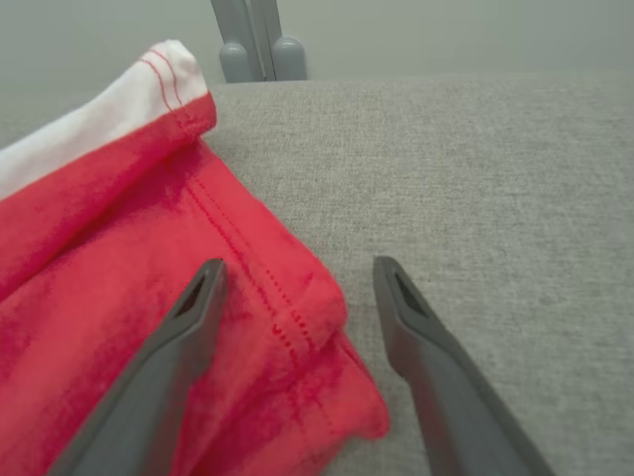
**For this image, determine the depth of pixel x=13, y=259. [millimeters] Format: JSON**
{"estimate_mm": 105}

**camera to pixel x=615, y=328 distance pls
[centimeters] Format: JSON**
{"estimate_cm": 10.4}

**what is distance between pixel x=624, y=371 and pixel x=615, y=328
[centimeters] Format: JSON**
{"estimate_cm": 1.2}

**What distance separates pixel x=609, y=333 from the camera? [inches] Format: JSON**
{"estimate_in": 4.1}

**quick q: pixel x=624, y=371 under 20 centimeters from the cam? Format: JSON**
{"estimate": true}

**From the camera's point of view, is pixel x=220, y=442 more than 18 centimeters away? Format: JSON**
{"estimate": false}

